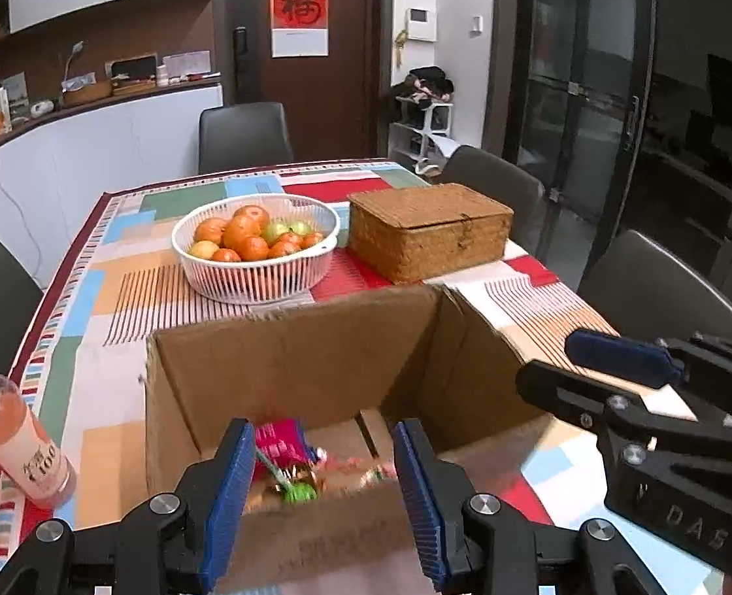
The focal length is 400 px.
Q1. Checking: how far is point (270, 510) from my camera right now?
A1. 15.8 cm

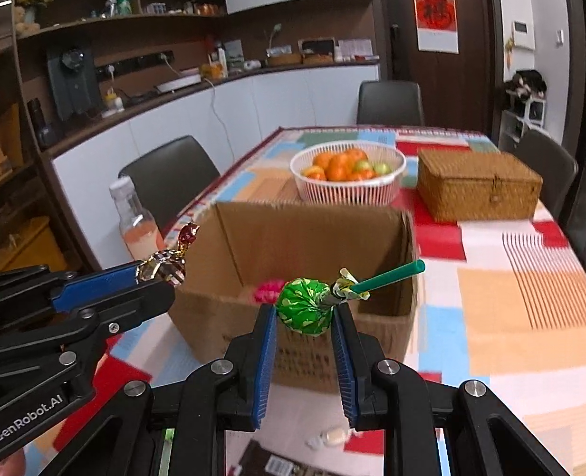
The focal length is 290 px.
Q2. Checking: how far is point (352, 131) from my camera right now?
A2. 106.7 cm

